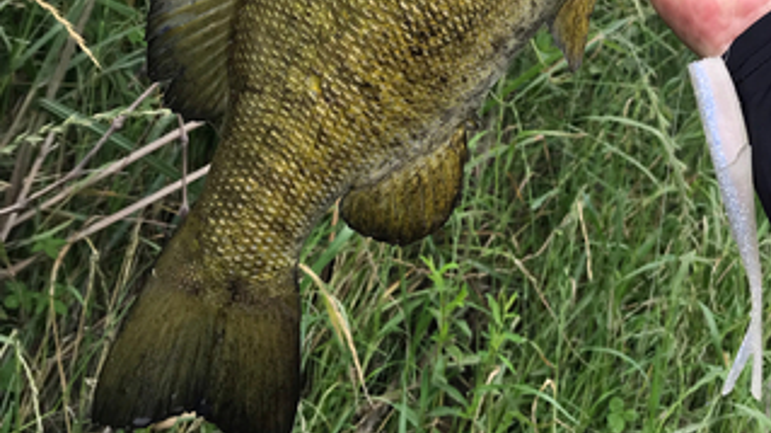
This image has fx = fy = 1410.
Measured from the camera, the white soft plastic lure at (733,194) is 47.1 centimetres away.
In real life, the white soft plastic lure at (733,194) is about 11.7 centimetres long.
